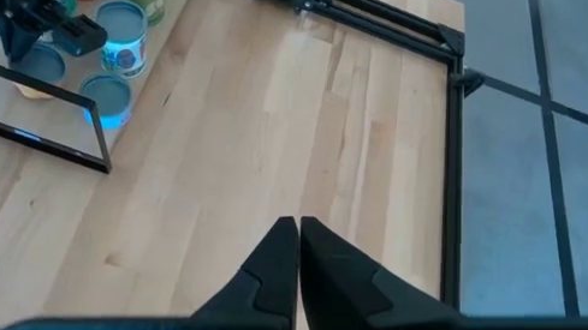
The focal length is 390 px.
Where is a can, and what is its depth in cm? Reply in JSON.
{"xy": [119, 16], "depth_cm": 48.3}
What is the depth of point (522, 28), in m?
2.28
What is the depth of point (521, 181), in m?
1.84
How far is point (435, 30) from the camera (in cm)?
77.4
